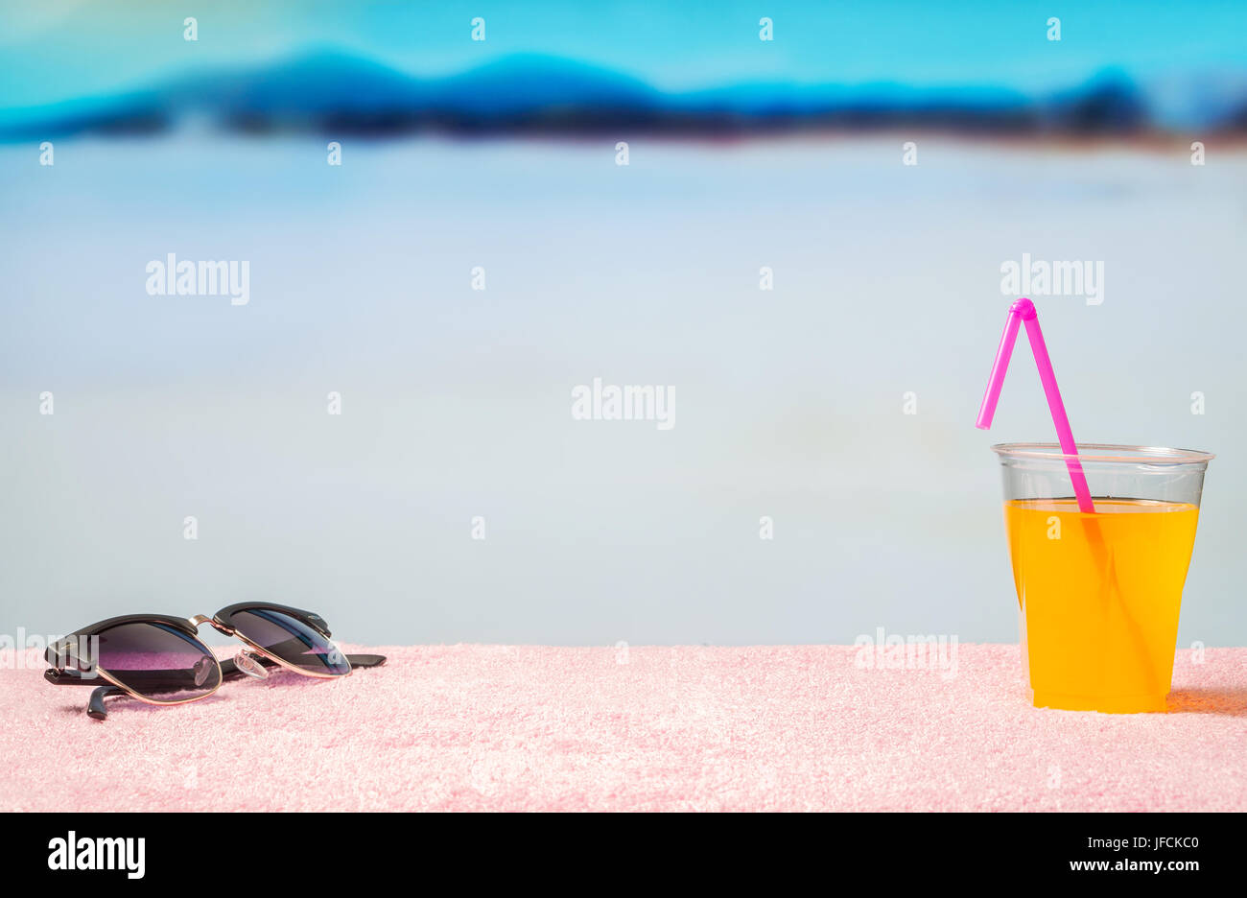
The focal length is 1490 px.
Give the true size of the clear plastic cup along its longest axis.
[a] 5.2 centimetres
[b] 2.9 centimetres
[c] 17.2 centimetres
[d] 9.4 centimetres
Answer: [d] 9.4 centimetres
